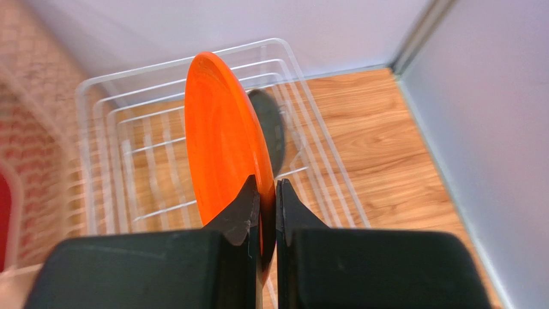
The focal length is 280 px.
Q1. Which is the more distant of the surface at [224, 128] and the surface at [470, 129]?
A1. The surface at [470, 129] lies farther out.

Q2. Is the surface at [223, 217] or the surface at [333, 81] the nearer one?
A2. Looks like the surface at [223, 217].

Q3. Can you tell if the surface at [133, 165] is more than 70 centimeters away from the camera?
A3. no

